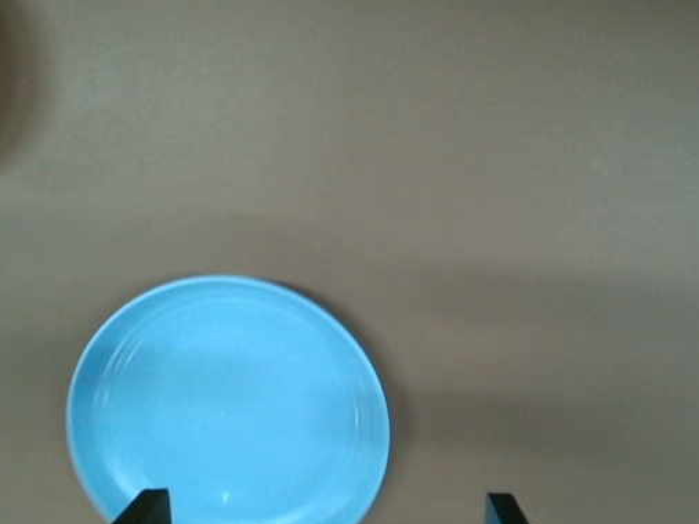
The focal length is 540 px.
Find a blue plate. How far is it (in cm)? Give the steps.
Location: (221, 391)
Edges: (95, 333), (363, 514)
Apparent size = √((363 - 95)² + (514 - 333)²) = 323 px
Physical size ≈ 20.3 cm
Distance = focal length · physical size / apparent size = 540 · 20.3 / 323 = 33.9 cm
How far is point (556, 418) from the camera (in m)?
0.353
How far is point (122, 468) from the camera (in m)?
0.350
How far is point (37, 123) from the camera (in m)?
0.313
